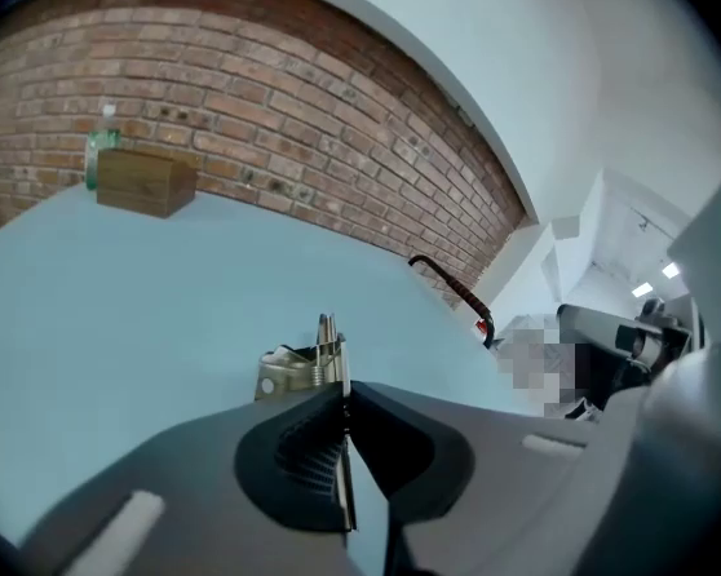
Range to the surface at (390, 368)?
approximately 27.9cm
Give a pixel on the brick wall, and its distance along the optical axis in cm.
(270, 113), 39.5cm
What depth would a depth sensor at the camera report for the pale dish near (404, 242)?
There isn't a pale dish in this view.
